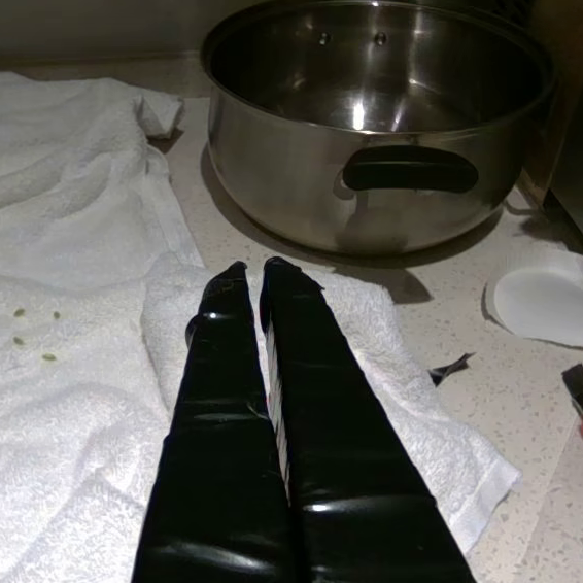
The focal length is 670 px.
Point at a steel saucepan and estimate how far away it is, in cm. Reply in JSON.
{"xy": [381, 86], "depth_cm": 58.7}
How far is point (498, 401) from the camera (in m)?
0.40
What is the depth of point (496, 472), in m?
0.33
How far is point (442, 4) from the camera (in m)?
0.55
